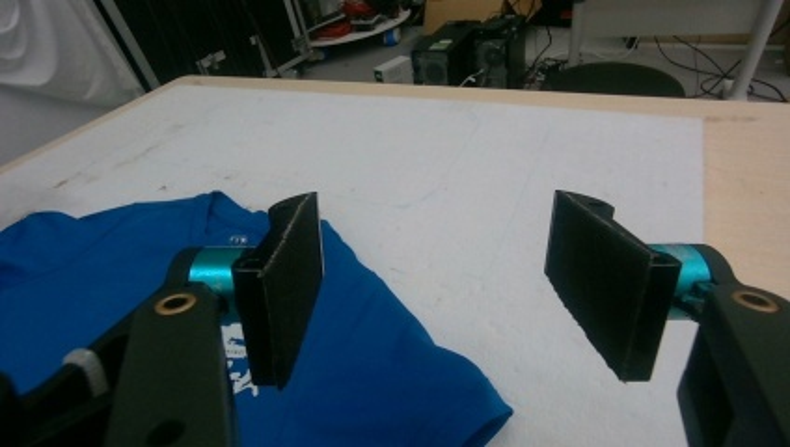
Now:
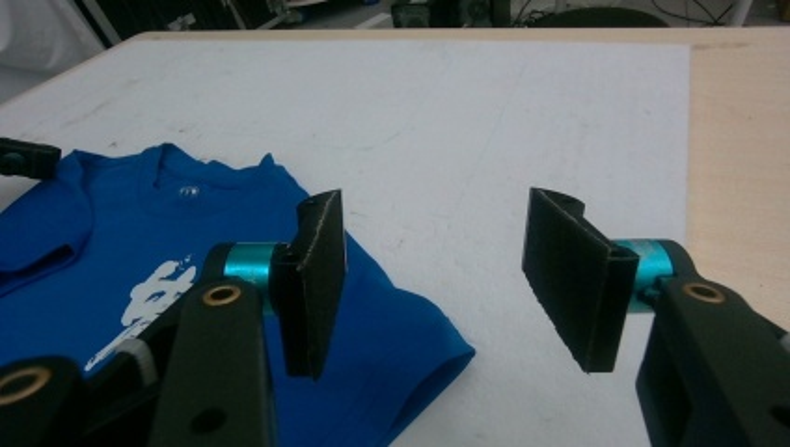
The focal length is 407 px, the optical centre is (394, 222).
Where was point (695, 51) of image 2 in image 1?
[708, 123]
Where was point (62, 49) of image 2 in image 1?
[100, 82]
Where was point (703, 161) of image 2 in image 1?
[718, 233]
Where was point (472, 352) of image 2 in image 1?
[510, 412]
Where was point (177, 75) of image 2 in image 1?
[220, 122]
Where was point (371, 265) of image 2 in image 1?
[413, 322]
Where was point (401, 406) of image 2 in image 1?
out of view
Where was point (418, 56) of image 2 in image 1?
[447, 116]
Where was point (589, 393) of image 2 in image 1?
out of view
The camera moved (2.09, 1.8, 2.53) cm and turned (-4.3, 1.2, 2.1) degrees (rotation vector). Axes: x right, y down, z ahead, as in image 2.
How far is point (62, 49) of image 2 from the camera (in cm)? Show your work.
Same point in image 1: (100, 82)
Lens distortion: small
Corrected for the turn = (100, 82) rotated by (4.3, -1.2, -2.1) degrees = (72, 56)
Shift in x = 72 − 62 = 10 px
Pixels from centre = 72 − 394 = -322 px
Depth = (focal length × move right − pixels from centre × move ahead) / shift = (407 × 2.09 − (-322) × 2.53) / 10 = (850.63 − (-814.66)) / 10 = 1665.29 / 10 = 166.5 cm
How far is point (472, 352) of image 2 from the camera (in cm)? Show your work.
Same point in image 1: (510, 412)
Lens distortion: small
Corrected for the turn = (510, 412) rotated by (4.3, -1.2, -2.1) degrees = (504, 371)
Shift in x = 504 − 472 = 32 px
Pixels from centre = 504 − 394 = 110 px
Depth = (focal length × move right − pixels from centre × move ahead) / shift = (407 × 2.09 − 110 × 2.53) / 32 = (850.63 − 278.3) / 32 = 572.33 / 32 = 17.9 cm
